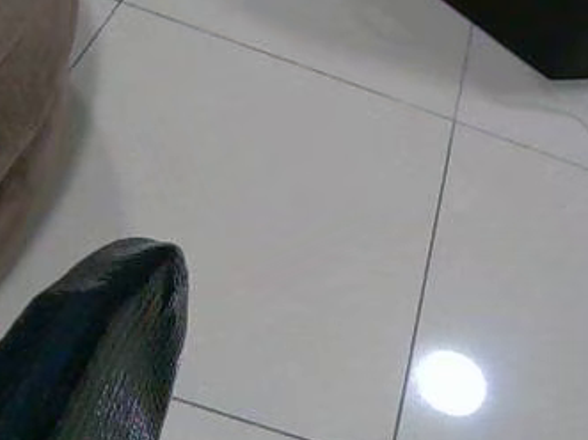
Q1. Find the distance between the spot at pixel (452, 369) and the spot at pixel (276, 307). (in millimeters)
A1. 229

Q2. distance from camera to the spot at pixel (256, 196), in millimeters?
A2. 973

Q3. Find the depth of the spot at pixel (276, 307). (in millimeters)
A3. 893

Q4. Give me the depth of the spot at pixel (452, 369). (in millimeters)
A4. 887

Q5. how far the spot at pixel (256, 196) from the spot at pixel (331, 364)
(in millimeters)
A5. 248

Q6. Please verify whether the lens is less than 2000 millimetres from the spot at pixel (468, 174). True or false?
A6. true

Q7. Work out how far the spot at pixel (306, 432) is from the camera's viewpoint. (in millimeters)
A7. 819

